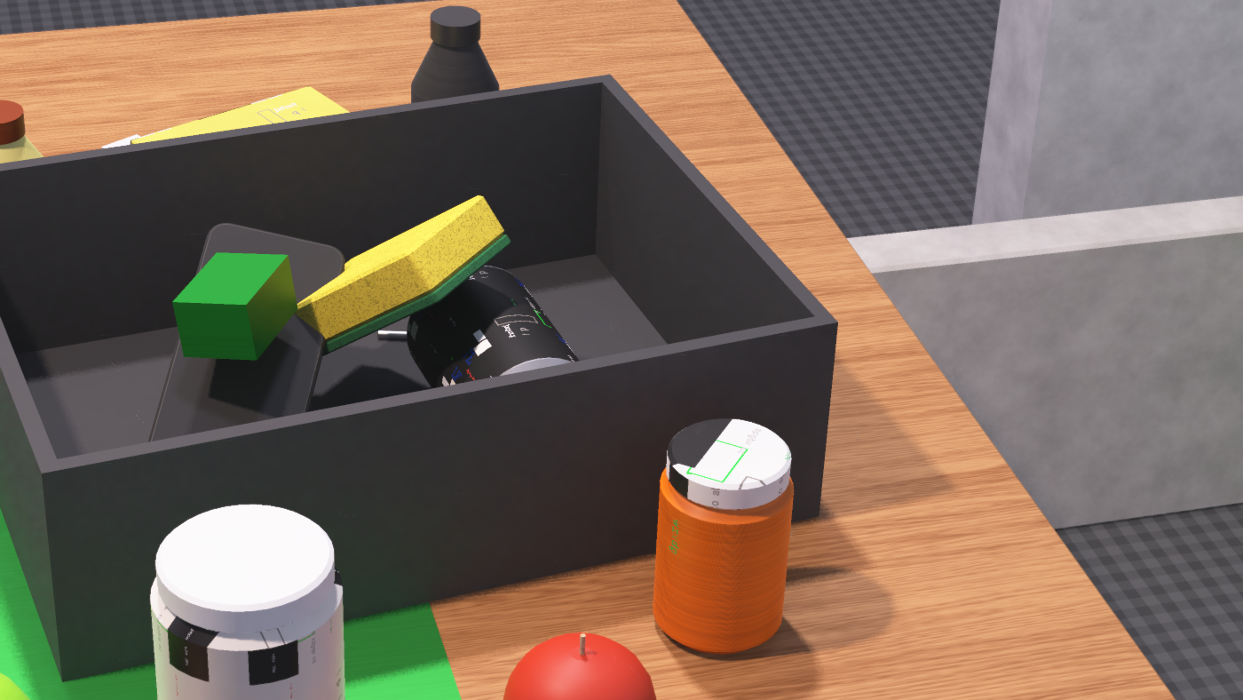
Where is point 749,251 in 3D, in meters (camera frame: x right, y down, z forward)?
(0.068, -0.052, 1.335)

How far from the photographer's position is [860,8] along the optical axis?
13.233ft

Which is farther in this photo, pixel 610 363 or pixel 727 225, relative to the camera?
pixel 727 225

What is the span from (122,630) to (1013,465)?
1710 mm

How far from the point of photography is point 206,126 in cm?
152.3

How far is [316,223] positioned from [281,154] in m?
0.05

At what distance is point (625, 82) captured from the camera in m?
1.77

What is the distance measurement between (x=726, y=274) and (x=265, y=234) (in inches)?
9.91

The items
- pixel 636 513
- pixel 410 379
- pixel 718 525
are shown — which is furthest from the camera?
pixel 410 379

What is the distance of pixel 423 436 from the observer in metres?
1.20

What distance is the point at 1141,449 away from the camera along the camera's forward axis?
9.210 feet

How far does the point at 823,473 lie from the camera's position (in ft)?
4.49

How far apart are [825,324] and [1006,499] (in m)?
0.17

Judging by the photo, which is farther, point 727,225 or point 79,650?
point 727,225

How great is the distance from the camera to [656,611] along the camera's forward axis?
1240 millimetres

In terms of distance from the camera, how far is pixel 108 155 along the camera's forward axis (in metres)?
1.39

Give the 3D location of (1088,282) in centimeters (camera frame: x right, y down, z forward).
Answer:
(49.3, -7.2, 266.3)
